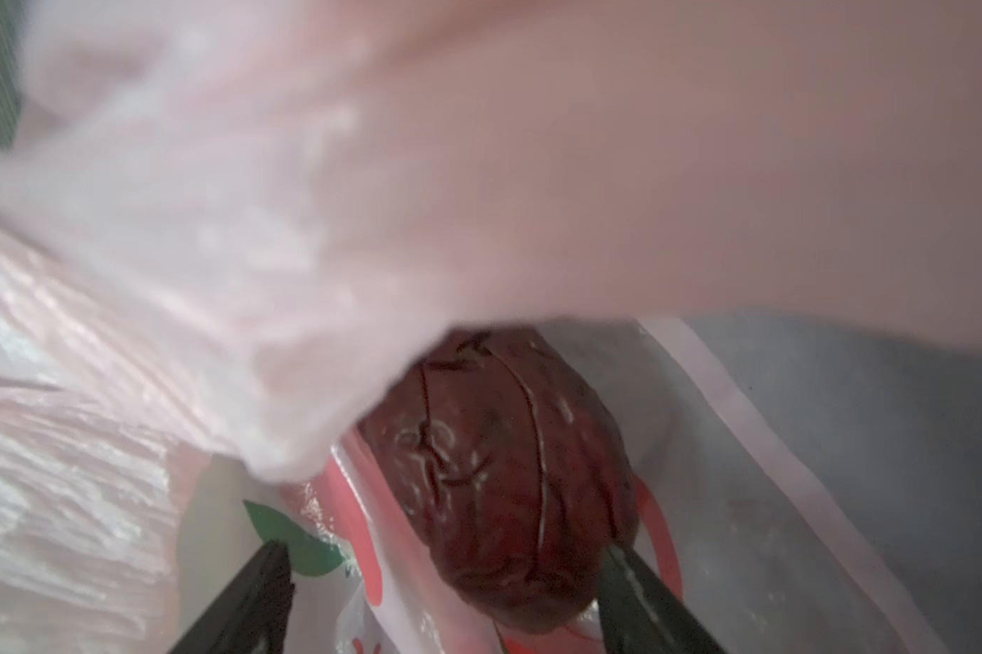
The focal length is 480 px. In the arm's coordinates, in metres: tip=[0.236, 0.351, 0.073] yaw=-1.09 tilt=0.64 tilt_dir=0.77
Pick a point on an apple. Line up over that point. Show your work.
Apple: pixel (505, 482)
Going straight down, the gripper lands at: (464, 554)
Offset right in the picture ≈ 0.009 m
Offset up in the picture ≈ 0.013 m
Picture right, in the arm's axes = (cos(yaw), sin(yaw)) = (cos(-1.09), sin(-1.09)) = (0.462, -0.887)
Picture up, in the arm's axes = (-sin(yaw), cos(yaw)) = (0.887, 0.462)
Move = offset right · picture right + offset up · picture up = 0.009 · (0.462, -0.887) + 0.013 · (0.887, 0.462) = (0.016, -0.002) m
Target = tip + move = (0.236, 0.351) + (0.016, -0.002) = (0.252, 0.349) m
Length of the move = √(0.016² + (-0.002)²) = 0.016 m
Lined up before moving (within 0.02 m)? 0.016 < 0.02, so yes
